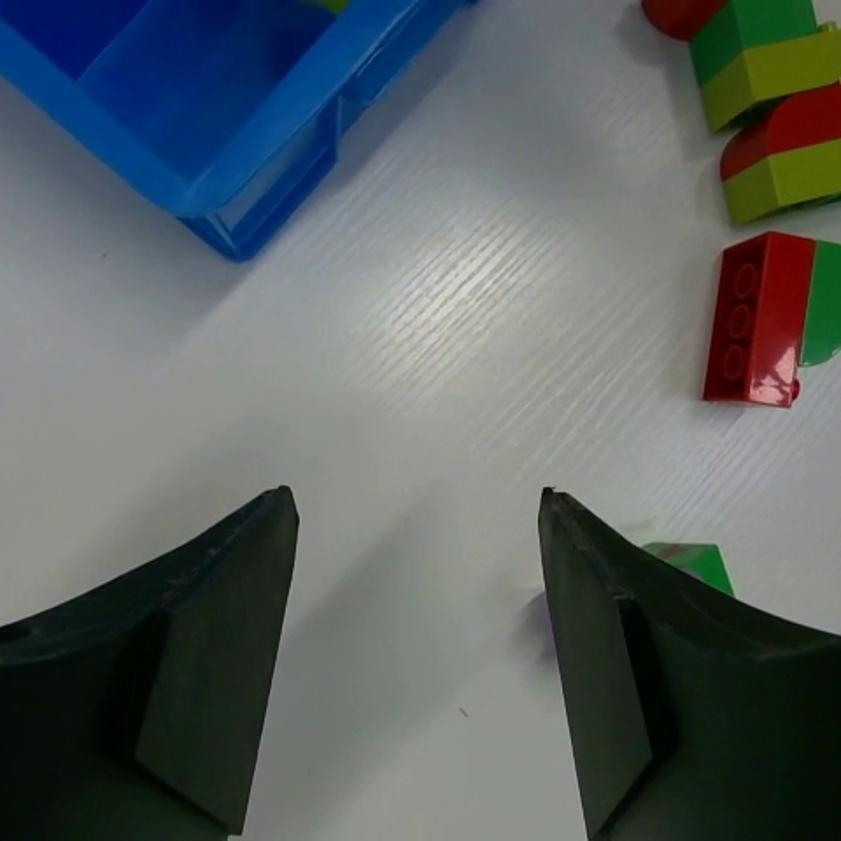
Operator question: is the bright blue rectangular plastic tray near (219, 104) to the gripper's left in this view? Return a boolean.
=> True
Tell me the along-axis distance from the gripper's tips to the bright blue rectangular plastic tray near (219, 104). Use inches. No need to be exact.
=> 7 in from the fingertips.
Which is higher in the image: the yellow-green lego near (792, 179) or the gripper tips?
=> In the image, the yellow-green lego near (792, 179) appears higher than the gripper tips.
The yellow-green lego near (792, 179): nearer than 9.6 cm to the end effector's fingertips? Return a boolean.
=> False
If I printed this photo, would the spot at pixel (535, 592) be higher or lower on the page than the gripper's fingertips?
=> The spot at pixel (535, 592) is lower in the photo.
